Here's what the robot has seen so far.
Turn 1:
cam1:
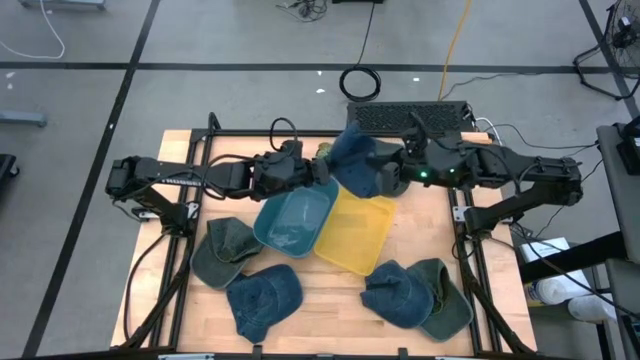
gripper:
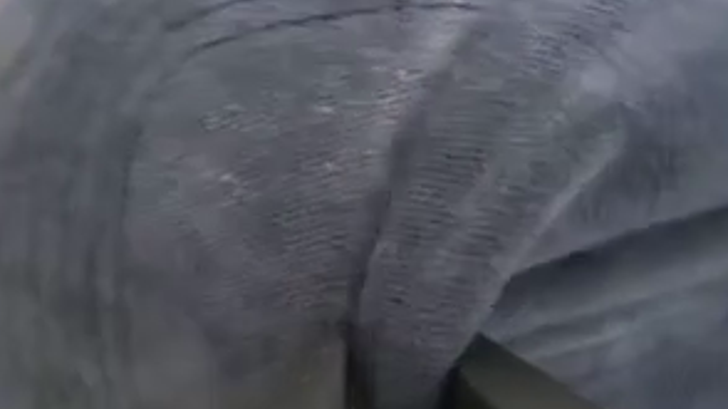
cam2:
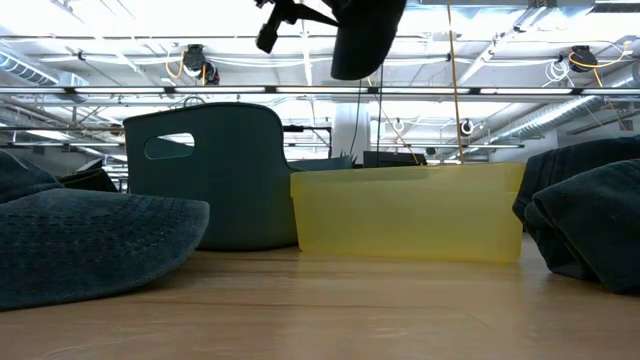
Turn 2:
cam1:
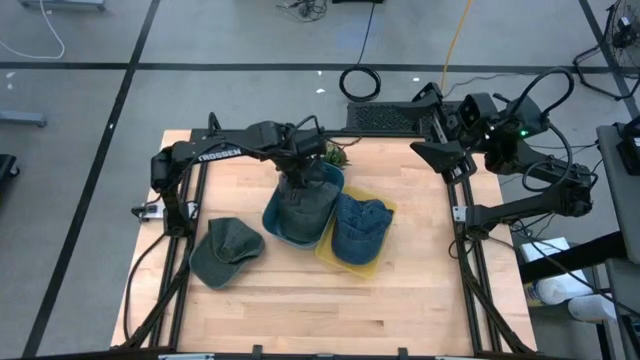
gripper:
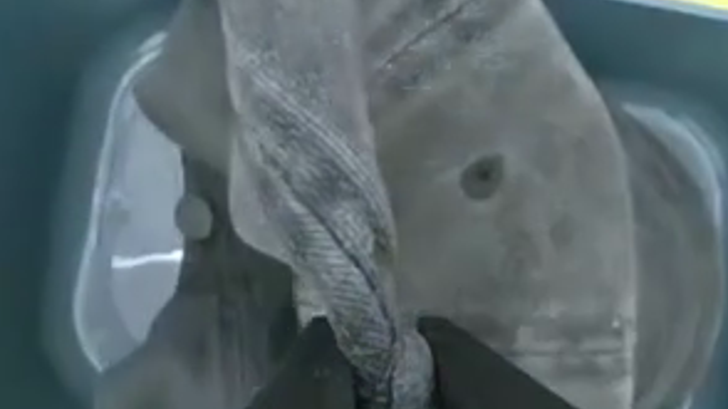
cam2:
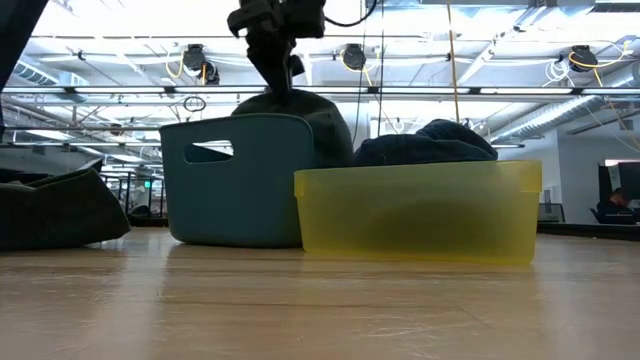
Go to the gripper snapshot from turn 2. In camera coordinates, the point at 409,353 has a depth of 0.09 m.
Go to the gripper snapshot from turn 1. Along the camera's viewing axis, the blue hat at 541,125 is 0.09 m out.
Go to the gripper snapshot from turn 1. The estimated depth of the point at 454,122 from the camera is 0.09 m.
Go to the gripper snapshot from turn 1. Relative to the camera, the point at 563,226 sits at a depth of 0.10 m.
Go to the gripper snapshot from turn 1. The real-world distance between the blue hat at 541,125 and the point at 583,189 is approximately 0.01 m.
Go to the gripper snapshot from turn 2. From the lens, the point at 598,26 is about 0.24 m away.
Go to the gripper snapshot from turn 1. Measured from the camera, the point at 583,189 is 0.09 m away.
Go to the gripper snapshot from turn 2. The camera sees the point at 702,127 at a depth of 0.29 m.
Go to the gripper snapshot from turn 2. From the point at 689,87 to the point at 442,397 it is 0.22 m.
